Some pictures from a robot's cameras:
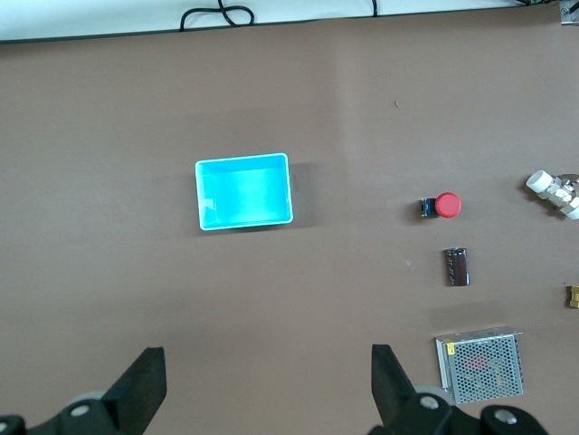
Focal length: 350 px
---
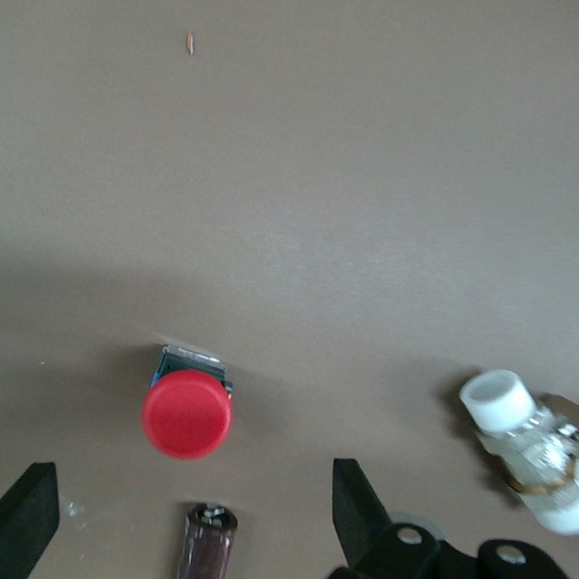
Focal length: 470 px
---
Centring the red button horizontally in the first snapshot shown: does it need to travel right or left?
left

